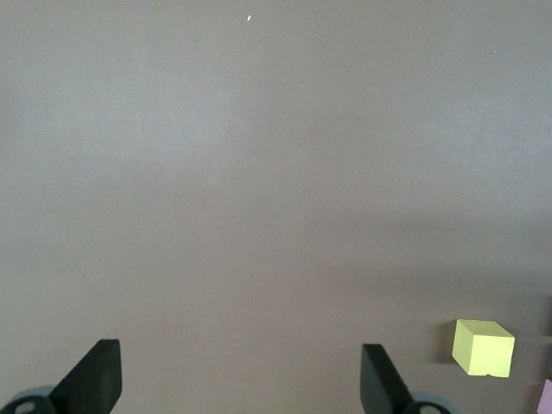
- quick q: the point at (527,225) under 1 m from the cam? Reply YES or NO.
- YES
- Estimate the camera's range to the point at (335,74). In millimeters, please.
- 611 mm
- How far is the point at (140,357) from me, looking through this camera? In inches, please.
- 26.3 in
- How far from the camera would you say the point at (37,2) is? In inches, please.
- 23.9 in
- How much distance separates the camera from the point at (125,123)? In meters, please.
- 0.624 m
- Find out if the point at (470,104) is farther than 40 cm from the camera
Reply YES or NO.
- YES
